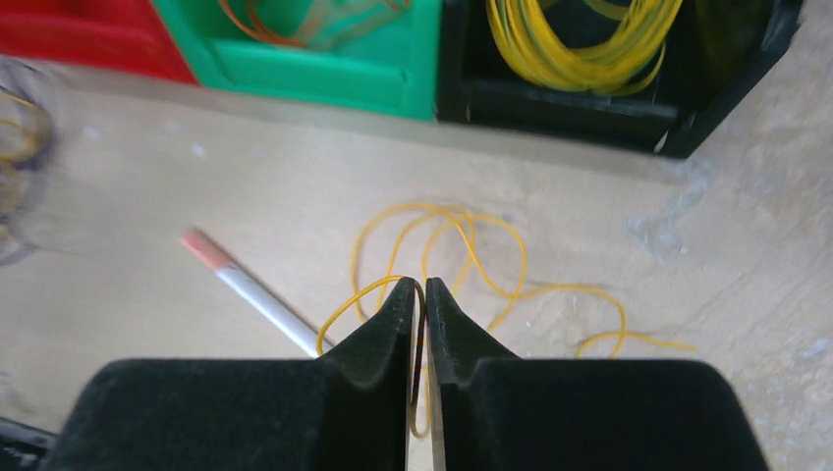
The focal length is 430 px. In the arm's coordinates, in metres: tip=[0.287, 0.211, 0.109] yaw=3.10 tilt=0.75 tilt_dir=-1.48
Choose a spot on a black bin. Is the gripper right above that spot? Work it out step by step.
Black bin: pixel (730, 36)
Where the gripper would land: (443, 240)
Error right in the picture ≈ 0.117 m
Error up in the picture ≈ 0.092 m
Picture right, in the arm's axes = (cos(yaw), sin(yaw)) = (cos(3.10), sin(3.10)) = (-0.999, 0.042)
Picture up, in the arm's axes = (-sin(yaw), cos(yaw)) = (-0.042, -0.999)
Move = error right × picture right + error up × picture up = 0.117 × (-0.999, 0.042) + 0.092 × (-0.042, -0.999) = (-0.121, -0.087) m
Goal = tip + move = (0.287, 0.211) + (-0.121, -0.087) = (0.166, 0.124) m
Distance to move = √((-0.121)² + (-0.087)²) = 0.149 m
Lined up (within 0.02 m)? 0.149 ≥ 0.02, so no
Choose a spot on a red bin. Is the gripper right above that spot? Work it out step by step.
Red bin: pixel (96, 33)
Where the gripper would land: (443, 240)
Error right in the picture ≈ -0.165 m
Error up in the picture ≈ 0.107 m
Picture right, in the arm's axes = (cos(yaw), sin(yaw)) = (cos(3.10), sin(3.10)) = (-0.999, 0.042)
Picture up, in the arm's axes = (-sin(yaw), cos(yaw)) = (-0.042, -0.999)
Move = error right × picture right + error up × picture up = -0.165 × (-0.999, 0.042) + 0.107 × (-0.042, -0.999) = (0.160, -0.114) m
Goal = tip + move = (0.287, 0.211) + (0.160, -0.114) = (0.447, 0.097) m
Distance to move = √(0.160² + (-0.114)²) = 0.196 m
Lined up (within 0.02 m)? 0.196 ≥ 0.02, so no
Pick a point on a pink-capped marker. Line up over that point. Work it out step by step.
Pink-capped marker: pixel (203, 247)
Where the gripper would land: (443, 240)
Error right in the picture ≈ -0.146 m
Error up in the picture ≈ -0.005 m
Picture right, in the arm's axes = (cos(yaw), sin(yaw)) = (cos(3.10), sin(3.10)) = (-0.999, 0.042)
Picture up, in the arm's axes = (-sin(yaw), cos(yaw)) = (-0.042, -0.999)
Move = error right × picture right + error up × picture up = -0.146 × (-0.999, 0.042) + (-0.005) × (-0.042, -0.999) = (0.146, -0.001) m
Goal = tip + move = (0.287, 0.211) + (0.146, -0.001) = (0.433, 0.210) m
Distance to move = √(0.146² + (-0.001)²) = 0.146 m
Already lined up (within 0.02 m)? 0.146 ≥ 0.02, so no
